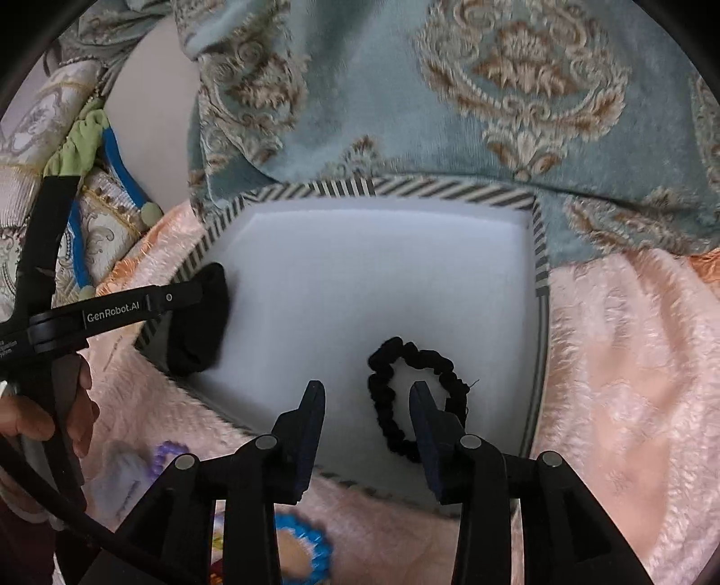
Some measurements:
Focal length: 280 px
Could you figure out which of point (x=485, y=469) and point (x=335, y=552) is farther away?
Point (x=335, y=552).
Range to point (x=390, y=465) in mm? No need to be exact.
136 mm.
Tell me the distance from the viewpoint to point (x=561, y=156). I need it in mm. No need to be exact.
173 mm.
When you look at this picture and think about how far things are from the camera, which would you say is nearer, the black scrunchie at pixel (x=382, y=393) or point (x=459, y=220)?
The black scrunchie at pixel (x=382, y=393).
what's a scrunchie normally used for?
It's used for tying back hair.
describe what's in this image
A shallow white box with a striped rim sits on pink fabric with a black scrunchie-like band and a dark cloth-like item inside, black gripper jaws in front, a hand holding another gripper at the left, and a patterned blue cloth behind.
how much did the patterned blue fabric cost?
Can't tell its price from the photo.
